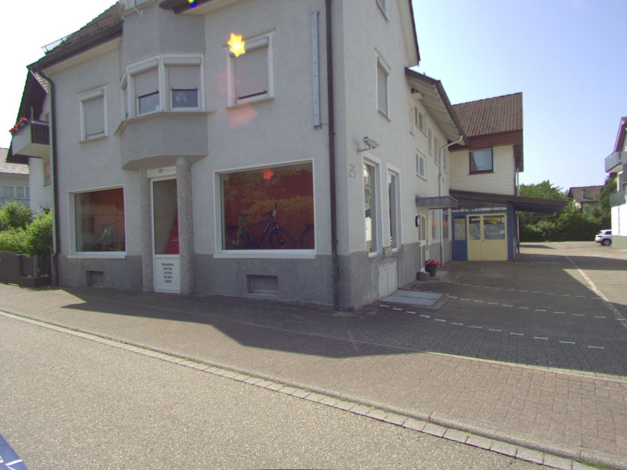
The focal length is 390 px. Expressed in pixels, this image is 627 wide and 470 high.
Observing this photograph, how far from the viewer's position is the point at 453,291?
1111cm

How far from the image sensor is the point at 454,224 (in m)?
21.1

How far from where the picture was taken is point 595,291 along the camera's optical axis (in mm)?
11023

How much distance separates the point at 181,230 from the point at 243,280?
1896 mm

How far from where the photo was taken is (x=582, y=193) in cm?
7518

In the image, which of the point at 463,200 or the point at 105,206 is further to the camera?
the point at 463,200

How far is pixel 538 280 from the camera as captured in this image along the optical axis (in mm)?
13719

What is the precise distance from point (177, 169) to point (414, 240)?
24.0 ft

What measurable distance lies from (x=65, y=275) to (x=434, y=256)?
13115 mm

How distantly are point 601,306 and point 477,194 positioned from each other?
12555 millimetres

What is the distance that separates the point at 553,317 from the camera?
768cm

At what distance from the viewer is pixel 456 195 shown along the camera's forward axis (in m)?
20.5

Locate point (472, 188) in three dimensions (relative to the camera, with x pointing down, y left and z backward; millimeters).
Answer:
(-2354, -8176, -20696)

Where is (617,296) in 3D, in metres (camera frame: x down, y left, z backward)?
(1.47, -7.48, -10.09)

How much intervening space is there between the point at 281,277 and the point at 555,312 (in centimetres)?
560

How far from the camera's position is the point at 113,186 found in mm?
10417

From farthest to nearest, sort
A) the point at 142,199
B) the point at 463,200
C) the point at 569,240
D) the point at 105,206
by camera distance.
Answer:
1. the point at 569,240
2. the point at 463,200
3. the point at 105,206
4. the point at 142,199

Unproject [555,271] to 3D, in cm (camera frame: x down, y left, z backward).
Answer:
(148, -1017, -1709)

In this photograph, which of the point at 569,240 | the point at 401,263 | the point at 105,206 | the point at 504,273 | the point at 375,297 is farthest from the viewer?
the point at 569,240

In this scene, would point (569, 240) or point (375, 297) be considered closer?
point (375, 297)

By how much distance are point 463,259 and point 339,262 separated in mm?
15442

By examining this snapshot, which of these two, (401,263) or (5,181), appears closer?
(401,263)

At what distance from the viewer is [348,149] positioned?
24.5ft
